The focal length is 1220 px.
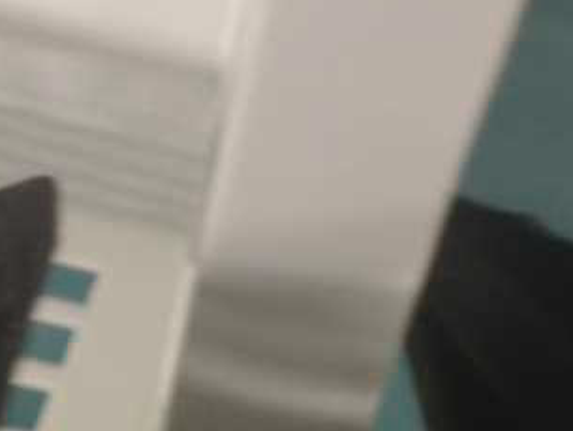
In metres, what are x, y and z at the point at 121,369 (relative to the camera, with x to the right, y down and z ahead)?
(-0.029, 0.027, 0.212)

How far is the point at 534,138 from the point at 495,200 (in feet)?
0.05

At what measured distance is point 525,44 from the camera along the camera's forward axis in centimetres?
20.8

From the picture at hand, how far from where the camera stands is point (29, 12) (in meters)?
0.21

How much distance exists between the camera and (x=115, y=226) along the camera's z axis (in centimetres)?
23.2

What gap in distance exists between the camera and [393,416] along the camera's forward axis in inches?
10.07

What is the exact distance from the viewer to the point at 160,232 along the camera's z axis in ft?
0.76

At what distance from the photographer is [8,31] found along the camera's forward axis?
0.709ft

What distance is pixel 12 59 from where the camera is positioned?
219mm

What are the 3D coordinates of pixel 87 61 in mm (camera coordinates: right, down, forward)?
(-36, -28, 218)

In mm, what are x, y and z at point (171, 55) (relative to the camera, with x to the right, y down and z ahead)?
(-20, -28, 215)

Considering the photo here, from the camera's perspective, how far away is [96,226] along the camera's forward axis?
0.23 metres

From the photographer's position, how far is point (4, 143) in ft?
0.75

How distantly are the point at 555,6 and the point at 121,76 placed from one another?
7.6 cm
